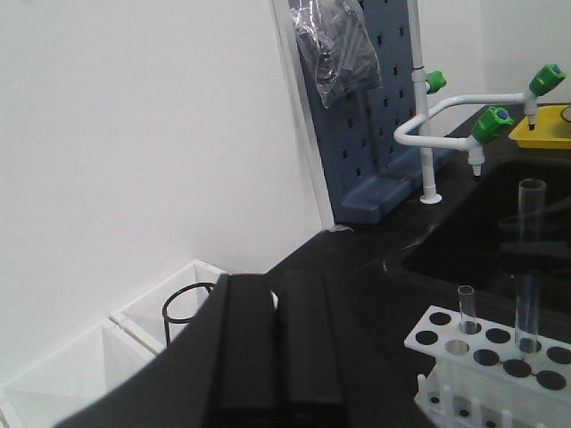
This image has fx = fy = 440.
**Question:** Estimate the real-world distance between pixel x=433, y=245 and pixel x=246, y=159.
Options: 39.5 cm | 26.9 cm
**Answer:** 39.5 cm

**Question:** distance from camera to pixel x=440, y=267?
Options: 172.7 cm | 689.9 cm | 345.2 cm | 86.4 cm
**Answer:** 86.4 cm

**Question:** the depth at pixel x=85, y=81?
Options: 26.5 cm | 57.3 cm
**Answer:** 57.3 cm

